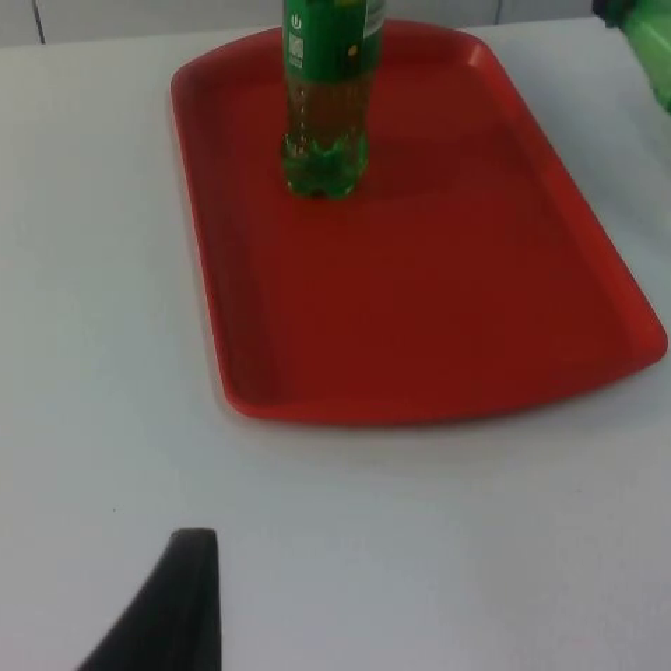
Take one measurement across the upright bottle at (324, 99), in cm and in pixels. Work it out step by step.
Real span ≈ 5.1 cm
Edge pixels: (287, 99), (369, 99)
Span in the image = 369 − 287 = 82 px
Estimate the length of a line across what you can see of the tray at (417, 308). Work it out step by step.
Real span ≈ 25.8 cm
Edge pixels: (200, 257), (576, 185)
Span in the image = √((576 − 200)² + (257 − 185)²) = 383 px
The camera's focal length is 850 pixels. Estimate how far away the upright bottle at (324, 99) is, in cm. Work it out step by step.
Distance from the camera = focal length × real span / span in the image = 850 × 5.1 / 82 = 52.9 cm
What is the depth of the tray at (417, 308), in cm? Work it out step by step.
Distance from the camera = focal length × real span / span in the image = 850 × 25.8 / 383 = 57.3 cm
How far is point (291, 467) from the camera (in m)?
0.455
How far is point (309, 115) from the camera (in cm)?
53.8
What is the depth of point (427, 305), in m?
0.524
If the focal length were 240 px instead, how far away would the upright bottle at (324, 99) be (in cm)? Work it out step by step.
Distance from the camera = focal length × real span / span in the image = 240 × 5.1 / 82 = 14.9 cm
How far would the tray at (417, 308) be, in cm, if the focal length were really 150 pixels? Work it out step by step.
Distance from the camera = focal length × real span / span in the image = 150 × 25.8 / 383 = 10.1 cm
